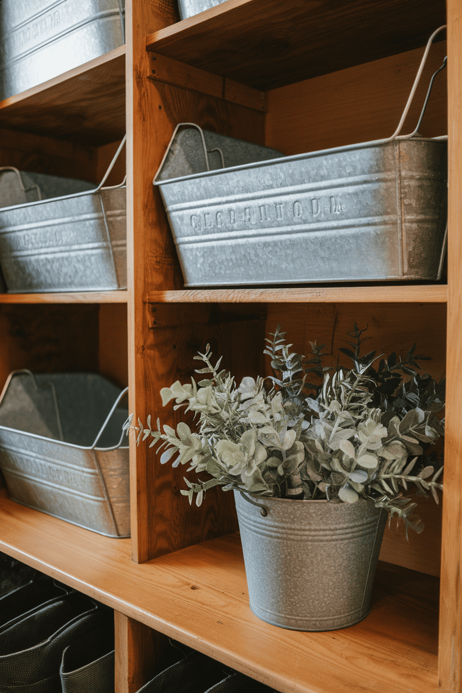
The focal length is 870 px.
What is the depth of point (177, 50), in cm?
129.5
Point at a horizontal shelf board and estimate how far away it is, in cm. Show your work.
Pixel: (310, 295)
Edge pixels: (148, 296), (445, 292)
Apparent span = √((445 − 148)² + (296 − 292)²) = 297 px
Actual span ≈ 36.7 cm
Depth = focal length × actual span / apparent span = 870 × 36.7 / 297 = 107.5 cm
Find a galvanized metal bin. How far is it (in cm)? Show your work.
Pixel: (307, 211)
Edge pixels: (168, 217), (445, 206)
Apparent span = √((445 − 168)² + (217 − 206)²) = 277 px
Actual span ≈ 34.9 cm
Depth = focal length × actual span / apparent span = 870 × 34.9 / 277 = 109.6 cm
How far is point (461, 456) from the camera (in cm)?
96.3
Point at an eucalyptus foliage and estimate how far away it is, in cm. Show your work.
Pixel: (310, 430)
Edge pixels: (125, 427), (443, 432)
Apparent span = √((443 − 125)² + (432 − 427)²) = 318 px
Actual span ≈ 39.4 cm
Depth = focal length × actual span / apparent span = 870 × 39.4 / 318 = 107.8 cm
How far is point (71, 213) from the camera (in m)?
1.42
